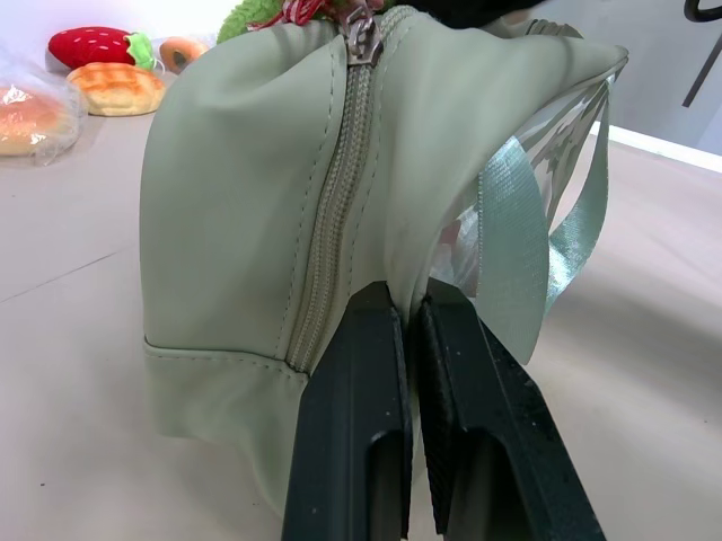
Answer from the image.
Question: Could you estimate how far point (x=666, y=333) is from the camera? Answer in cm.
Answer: Its depth is about 28.5 cm.

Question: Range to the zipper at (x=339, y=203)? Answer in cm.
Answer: 10.7 cm or so.

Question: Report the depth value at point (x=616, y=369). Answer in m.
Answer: 0.252 m, roughly.

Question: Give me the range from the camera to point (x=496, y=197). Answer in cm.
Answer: It's 10.9 cm away.

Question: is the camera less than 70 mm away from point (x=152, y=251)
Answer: No

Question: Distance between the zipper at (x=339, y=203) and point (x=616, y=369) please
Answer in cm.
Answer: Around 22.1 cm, point to point.

